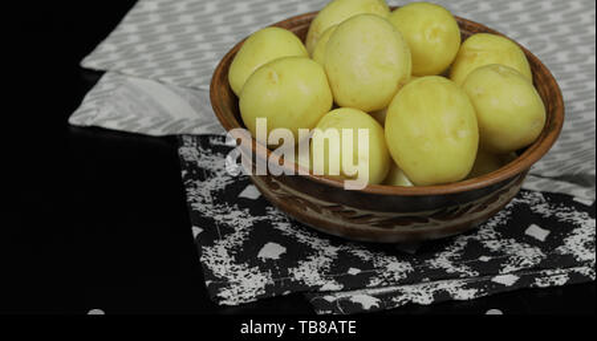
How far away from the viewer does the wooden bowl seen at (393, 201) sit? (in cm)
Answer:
76.6 cm
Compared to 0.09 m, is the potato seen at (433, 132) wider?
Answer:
no
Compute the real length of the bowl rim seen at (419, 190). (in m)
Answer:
0.245 m
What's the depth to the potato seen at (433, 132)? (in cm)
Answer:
74.9 cm
